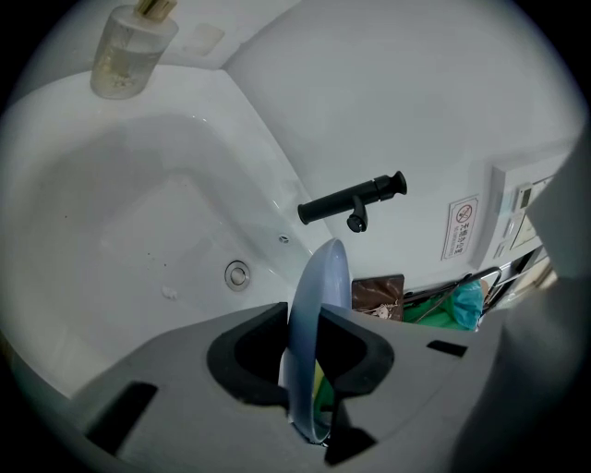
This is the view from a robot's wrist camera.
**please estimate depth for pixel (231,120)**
around 175 mm

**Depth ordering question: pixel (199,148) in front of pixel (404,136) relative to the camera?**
yes

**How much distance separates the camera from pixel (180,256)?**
around 176 mm

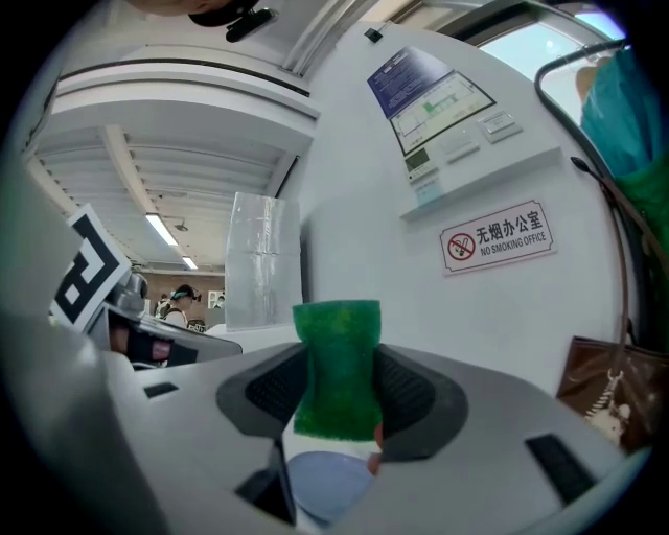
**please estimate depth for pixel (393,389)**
around 76 mm

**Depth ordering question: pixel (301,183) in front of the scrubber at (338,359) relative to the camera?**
no

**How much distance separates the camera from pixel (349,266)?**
around 632 mm

